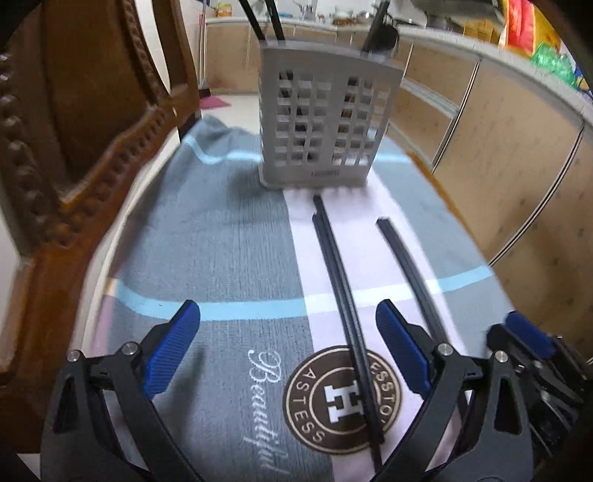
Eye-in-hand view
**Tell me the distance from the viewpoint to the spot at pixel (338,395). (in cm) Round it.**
Approx. 13 cm

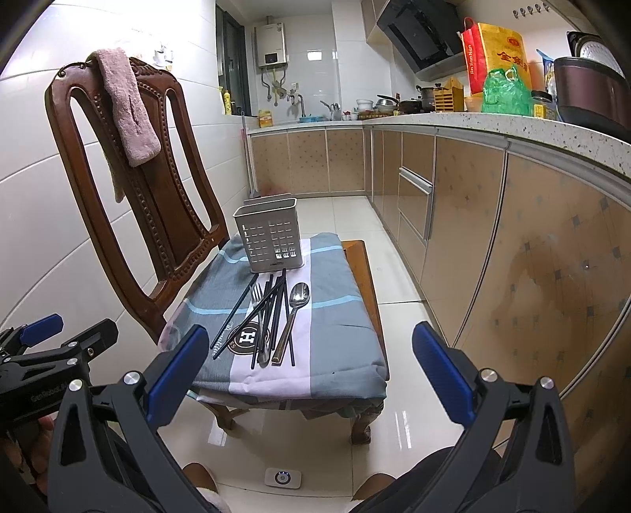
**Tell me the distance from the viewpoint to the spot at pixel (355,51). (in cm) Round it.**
Approx. 184 cm

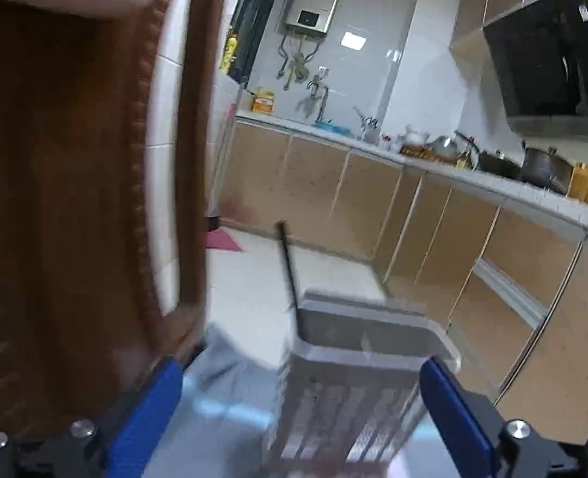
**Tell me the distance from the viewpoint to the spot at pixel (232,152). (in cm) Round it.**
Approx. 214 cm

